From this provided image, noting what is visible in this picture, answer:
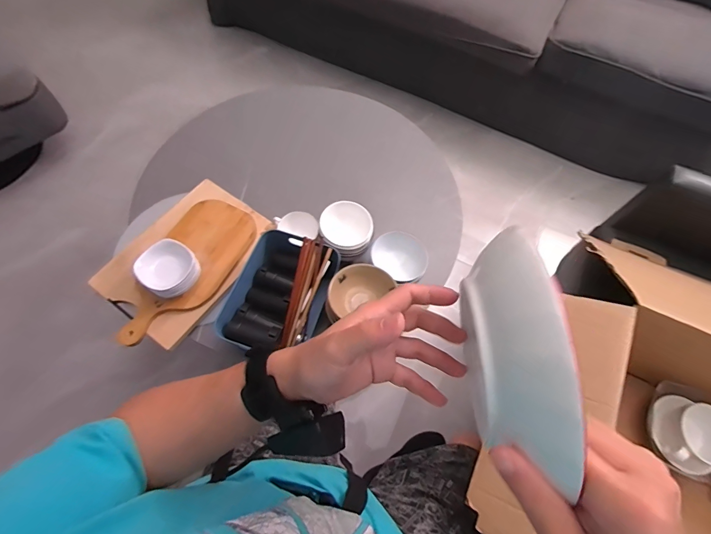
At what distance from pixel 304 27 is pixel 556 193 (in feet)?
4.631

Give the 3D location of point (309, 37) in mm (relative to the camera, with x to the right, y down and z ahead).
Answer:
(-230, -1143, 1854)

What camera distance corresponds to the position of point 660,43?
51.75 inches

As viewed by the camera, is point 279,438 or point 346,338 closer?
point 346,338

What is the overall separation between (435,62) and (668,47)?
2.809ft

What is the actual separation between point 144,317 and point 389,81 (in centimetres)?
167.9

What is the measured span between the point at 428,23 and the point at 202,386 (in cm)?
187.8

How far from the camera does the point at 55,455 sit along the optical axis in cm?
27.2

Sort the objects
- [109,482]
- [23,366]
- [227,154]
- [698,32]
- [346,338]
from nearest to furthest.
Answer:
1. [346,338]
2. [109,482]
3. [227,154]
4. [23,366]
5. [698,32]

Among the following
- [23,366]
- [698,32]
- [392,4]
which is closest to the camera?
[23,366]

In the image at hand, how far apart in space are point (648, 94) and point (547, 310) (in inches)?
64.77

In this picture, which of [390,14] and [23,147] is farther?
[390,14]

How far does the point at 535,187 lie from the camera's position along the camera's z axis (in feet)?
5.105

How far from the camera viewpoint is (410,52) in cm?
178.7

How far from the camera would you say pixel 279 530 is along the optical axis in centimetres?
29.7

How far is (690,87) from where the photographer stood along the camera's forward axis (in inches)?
47.70

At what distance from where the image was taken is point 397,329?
233 millimetres

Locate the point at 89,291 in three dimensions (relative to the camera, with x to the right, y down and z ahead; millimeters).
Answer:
(-900, 83, 1262)

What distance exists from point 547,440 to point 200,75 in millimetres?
1866

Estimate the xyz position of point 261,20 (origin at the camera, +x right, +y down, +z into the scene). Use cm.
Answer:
(-44.6, -117.3, 177.1)

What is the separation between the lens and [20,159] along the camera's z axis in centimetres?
130.8

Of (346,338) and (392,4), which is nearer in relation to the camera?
(346,338)

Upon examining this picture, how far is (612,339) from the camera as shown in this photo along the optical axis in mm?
550
